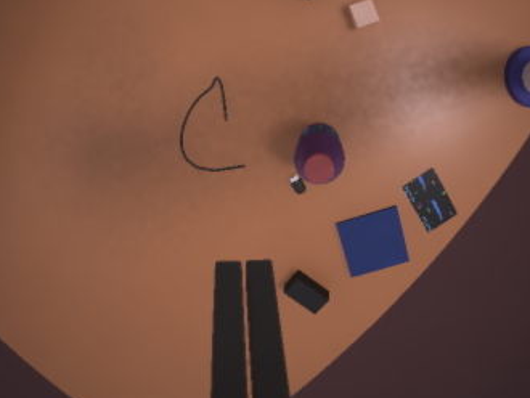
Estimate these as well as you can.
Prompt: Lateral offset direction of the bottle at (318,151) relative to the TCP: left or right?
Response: Right.

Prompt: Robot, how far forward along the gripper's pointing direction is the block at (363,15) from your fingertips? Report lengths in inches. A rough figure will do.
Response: 16 in.

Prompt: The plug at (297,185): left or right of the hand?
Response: Right.

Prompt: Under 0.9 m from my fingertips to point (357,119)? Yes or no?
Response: Yes.

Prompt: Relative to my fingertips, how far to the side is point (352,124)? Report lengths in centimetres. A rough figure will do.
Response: 16 cm to the right.

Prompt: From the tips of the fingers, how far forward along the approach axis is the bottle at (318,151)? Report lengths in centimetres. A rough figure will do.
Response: 28 cm.

